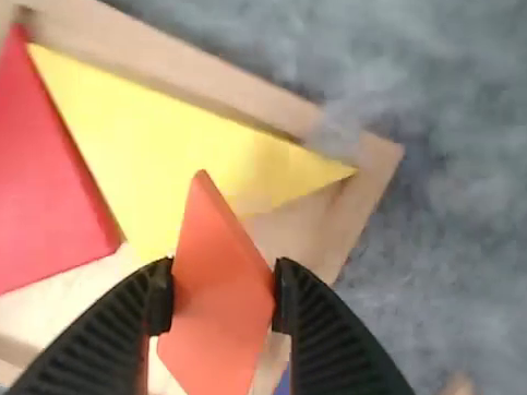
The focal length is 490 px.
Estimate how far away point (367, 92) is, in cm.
14.4
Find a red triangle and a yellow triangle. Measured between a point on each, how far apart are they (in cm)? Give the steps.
Red triangle: at (30, 217), depth ≈ 14.5 cm
Yellow triangle: at (143, 141), depth ≈ 14.0 cm
Difference in the image plane ≈ 4.0 cm
Depth difference = 14.5 − 14.0 = 0.5 cm
Distance = √(difference in the image plane² + depth difference²) = √(4.0² + 0.5²) = 4.0 cm
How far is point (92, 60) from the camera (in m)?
0.136
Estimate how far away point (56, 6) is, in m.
0.133
